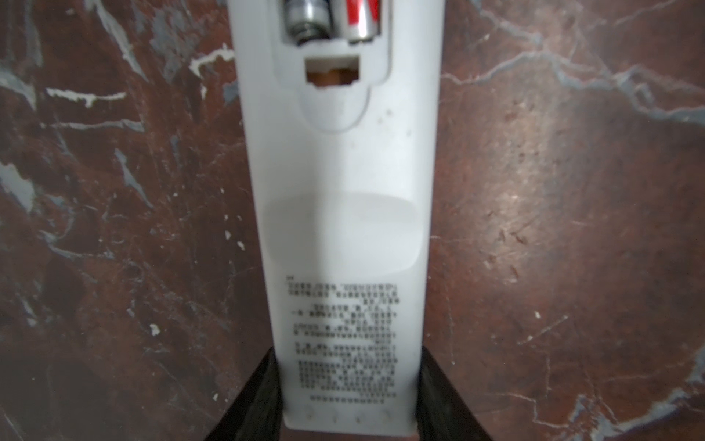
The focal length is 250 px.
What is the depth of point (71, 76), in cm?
8.5
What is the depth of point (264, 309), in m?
0.101
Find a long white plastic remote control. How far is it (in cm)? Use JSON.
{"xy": [341, 143], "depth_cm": 5.8}
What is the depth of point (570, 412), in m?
0.093
